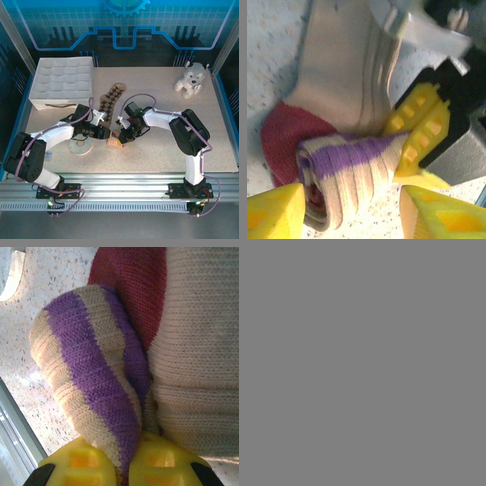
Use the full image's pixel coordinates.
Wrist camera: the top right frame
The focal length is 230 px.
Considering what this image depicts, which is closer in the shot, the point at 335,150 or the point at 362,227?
the point at 335,150

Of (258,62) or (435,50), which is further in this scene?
(258,62)

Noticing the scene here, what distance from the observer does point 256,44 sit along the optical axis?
0.426 ft

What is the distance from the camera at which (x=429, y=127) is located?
13.3cm

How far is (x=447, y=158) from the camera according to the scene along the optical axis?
12.6 cm

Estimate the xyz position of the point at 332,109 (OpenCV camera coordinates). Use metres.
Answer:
(-0.023, -0.006, 0.151)

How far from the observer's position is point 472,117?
11.6 centimetres

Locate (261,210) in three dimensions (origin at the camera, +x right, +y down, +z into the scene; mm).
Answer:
(-32, 27, 69)

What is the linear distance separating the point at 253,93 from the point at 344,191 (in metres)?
0.07

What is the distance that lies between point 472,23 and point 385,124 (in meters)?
0.10

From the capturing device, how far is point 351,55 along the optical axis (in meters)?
0.17

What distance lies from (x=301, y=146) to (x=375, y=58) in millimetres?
92

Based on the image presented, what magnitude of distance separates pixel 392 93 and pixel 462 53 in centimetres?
11.5

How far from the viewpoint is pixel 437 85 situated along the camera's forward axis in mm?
137

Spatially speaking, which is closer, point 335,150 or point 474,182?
point 335,150

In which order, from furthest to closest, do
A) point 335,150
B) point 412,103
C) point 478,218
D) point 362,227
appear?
1. point 362,227
2. point 412,103
3. point 335,150
4. point 478,218

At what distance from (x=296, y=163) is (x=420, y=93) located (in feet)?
0.28

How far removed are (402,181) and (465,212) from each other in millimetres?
81

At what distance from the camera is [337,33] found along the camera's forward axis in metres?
0.17

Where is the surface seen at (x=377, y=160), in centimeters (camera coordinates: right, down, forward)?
(0.6, 2.3, 13.4)

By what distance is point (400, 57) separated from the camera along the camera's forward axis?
8.26 inches

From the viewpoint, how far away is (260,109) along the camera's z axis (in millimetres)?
131

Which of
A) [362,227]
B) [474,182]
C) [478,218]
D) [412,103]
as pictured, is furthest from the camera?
[474,182]
